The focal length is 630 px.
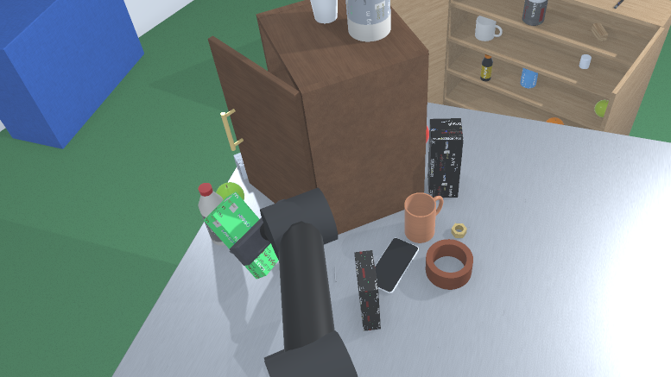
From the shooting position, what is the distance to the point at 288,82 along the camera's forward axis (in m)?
1.426

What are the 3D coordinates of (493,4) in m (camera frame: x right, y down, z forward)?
(0.627, -0.730, 2.463)

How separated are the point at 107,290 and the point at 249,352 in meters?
1.439

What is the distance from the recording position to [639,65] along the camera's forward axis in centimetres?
193.5

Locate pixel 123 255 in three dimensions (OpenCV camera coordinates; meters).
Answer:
(-0.900, 0.286, 2.679)

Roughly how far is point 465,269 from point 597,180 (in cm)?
46.5

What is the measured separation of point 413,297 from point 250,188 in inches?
20.83

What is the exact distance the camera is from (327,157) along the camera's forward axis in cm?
131.6

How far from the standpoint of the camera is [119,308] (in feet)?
8.234

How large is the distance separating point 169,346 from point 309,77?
658 mm

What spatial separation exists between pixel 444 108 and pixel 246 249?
0.788 m

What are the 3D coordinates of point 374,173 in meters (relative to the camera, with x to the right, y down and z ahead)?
(0.088, -0.033, 1.413)

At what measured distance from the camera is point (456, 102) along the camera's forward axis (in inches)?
112.54

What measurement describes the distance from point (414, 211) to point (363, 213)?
4.85 inches

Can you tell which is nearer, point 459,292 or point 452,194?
point 459,292

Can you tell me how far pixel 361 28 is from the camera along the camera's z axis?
48.73 inches

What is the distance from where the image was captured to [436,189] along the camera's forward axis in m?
1.546

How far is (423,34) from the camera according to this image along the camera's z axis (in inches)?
100.09

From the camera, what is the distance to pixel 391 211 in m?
1.541
